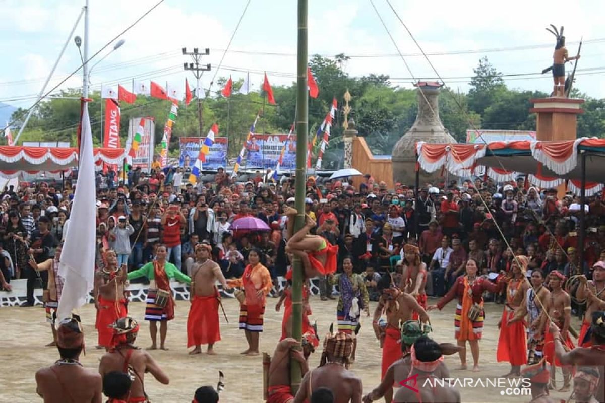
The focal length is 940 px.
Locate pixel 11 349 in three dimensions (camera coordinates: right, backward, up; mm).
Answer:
(-4414, -14297, -2255)

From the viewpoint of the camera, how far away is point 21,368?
12.9 m

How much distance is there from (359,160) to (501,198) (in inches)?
541

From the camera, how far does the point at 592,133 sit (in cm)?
6800

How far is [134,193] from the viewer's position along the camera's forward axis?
22.3 m

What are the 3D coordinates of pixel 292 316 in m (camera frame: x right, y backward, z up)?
(-0.09, -8.22, -1.00)

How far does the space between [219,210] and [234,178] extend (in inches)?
388

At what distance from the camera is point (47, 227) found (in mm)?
18594

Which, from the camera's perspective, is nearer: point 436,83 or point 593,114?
point 436,83

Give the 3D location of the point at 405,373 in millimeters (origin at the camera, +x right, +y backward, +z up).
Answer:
(786, -7215, -1316)

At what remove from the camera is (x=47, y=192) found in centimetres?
2466

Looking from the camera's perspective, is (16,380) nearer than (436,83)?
Yes

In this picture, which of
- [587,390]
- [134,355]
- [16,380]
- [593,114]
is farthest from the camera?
[593,114]

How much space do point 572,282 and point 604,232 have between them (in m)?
3.62

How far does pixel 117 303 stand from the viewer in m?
13.4

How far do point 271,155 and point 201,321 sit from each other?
2409 centimetres

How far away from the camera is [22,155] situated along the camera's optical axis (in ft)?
75.5

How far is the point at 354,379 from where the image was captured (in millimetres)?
6945

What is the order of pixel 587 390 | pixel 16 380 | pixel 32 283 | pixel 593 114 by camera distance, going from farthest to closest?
pixel 593 114 > pixel 32 283 > pixel 16 380 > pixel 587 390

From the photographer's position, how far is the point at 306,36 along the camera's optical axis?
7840mm

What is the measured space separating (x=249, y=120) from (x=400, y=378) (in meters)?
61.8

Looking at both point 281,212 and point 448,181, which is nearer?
point 281,212

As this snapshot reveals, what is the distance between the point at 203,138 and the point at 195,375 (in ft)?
83.8
